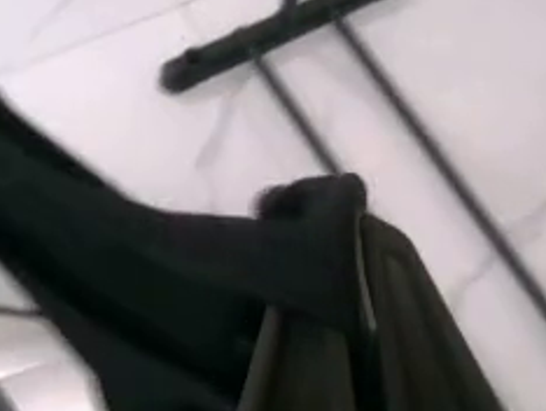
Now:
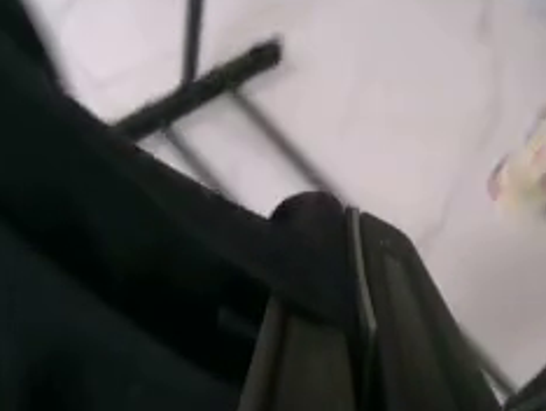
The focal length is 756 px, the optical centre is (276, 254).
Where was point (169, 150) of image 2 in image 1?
[260, 84]
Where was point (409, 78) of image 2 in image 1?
[541, 23]
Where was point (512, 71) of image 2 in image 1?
out of view
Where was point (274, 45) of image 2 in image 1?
out of view
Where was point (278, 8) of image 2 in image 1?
out of view
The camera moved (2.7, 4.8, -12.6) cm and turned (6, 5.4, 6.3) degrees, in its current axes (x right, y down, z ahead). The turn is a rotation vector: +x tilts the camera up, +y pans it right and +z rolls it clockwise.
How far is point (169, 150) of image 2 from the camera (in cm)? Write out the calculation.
In image 1: (260, 84)
Lens distortion: small
Without the rotation = (260, 84) rotated by (-6, -5.4, -6.3) degrees = (175, 171)
Shift in y = 171 - 150 = 21 px
Pixels from centre = 171 - 254 = -83 px
Depth = (focal length * move down - pixels from centre * move ahead) / shift = (756 * 4.8 - (-83) * (-12.6)) / 21 = (3628.8 - 1045.8) / 21 = 2583 / 21 = 123.0 cm
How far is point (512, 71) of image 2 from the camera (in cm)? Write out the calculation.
In image 1: out of view, so can't triangulate
Depth ~ 141.3 cm
